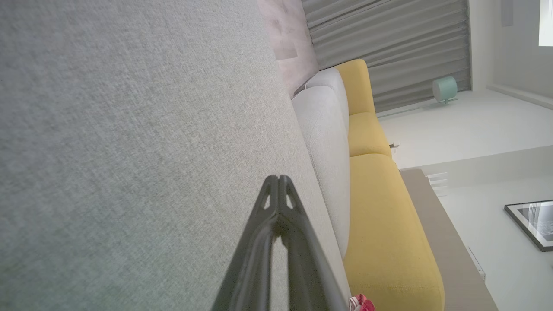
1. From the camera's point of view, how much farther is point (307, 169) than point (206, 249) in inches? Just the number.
10.0
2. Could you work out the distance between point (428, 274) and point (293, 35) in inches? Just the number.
91.9
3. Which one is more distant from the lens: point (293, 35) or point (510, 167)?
point (293, 35)
